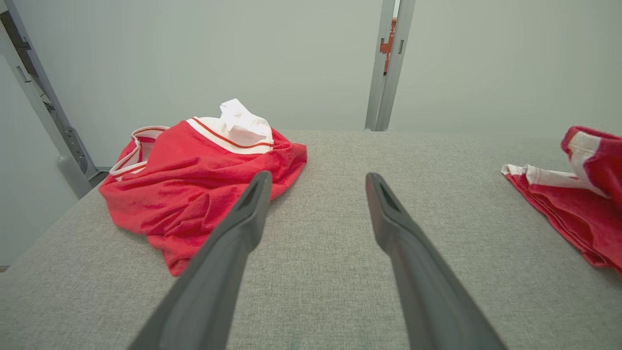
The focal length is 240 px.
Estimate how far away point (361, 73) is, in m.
0.673
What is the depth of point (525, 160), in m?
0.357
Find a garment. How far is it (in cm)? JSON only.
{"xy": [173, 186], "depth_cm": 22.1}
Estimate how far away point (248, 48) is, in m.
0.635
